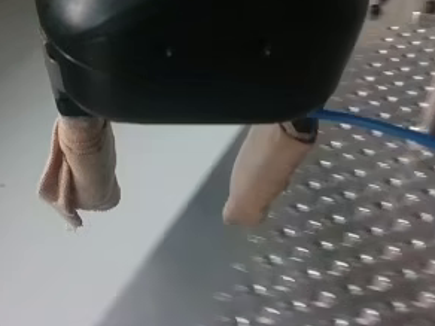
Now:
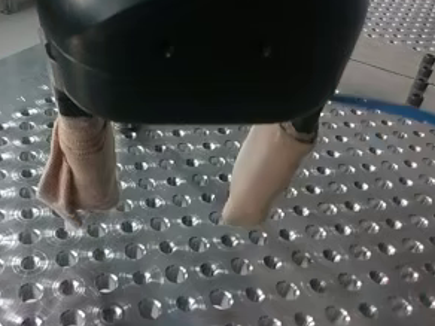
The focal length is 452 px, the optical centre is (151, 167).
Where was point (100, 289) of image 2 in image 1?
out of view
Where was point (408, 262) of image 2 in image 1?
out of view
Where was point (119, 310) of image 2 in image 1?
out of view
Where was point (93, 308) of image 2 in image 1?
out of view
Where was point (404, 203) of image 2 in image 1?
out of view
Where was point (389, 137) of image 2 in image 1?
out of view
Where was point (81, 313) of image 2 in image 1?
out of view
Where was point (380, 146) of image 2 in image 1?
out of view
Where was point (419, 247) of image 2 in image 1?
out of view
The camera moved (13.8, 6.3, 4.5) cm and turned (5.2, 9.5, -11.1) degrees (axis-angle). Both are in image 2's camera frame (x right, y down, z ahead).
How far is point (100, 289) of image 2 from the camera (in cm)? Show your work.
Same point in image 1: out of view, so can't triangulate
Estimated depth ≈ 17.5 cm
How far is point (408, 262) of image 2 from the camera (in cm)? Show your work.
Same point in image 1: out of view, so can't triangulate
Estimated depth ≈ 19.9 cm
